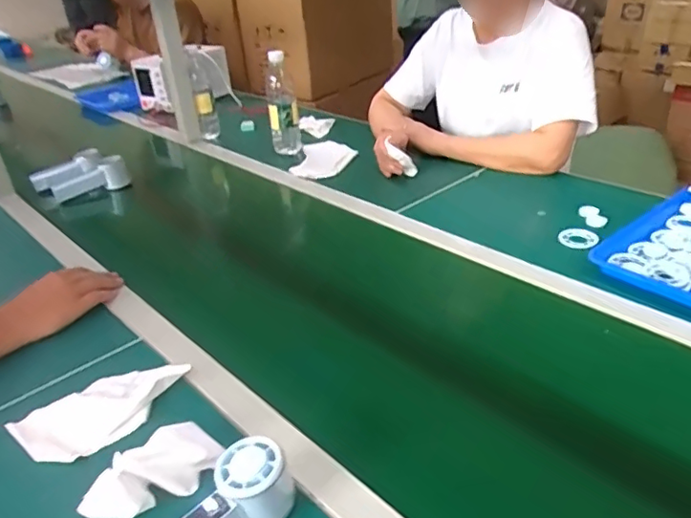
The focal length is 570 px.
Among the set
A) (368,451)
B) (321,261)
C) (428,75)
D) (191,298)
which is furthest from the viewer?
(191,298)

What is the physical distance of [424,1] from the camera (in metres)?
2.20

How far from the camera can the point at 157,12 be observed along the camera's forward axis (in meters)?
1.37

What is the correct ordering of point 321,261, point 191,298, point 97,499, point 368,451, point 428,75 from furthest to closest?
point 191,298, point 428,75, point 368,451, point 321,261, point 97,499

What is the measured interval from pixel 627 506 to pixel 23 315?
3.625 ft

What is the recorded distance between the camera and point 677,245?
2.747 feet

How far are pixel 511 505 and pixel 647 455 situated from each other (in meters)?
0.29

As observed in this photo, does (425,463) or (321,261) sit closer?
(321,261)

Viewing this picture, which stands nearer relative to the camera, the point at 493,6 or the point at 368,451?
the point at 368,451

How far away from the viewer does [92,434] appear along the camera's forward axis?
0.60 m

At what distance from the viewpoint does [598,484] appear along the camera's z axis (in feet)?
3.67

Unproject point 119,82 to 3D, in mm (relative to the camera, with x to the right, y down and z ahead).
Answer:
(-798, -626, 2061)

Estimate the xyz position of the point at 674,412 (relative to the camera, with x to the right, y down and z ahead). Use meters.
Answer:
(0.640, 0.298, 1.084)

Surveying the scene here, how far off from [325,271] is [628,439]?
0.72 meters

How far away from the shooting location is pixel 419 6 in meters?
2.20

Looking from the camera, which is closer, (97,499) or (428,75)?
(97,499)

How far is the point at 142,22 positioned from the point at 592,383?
239.7 centimetres

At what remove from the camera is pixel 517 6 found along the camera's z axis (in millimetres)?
1182

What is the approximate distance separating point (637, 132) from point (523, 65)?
5.485ft

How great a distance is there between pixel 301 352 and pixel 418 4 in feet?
5.58

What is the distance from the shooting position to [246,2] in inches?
103.30

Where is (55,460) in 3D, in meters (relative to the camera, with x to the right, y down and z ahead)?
(-0.293, 0.204, 0.592)

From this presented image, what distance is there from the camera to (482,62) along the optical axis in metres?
1.26
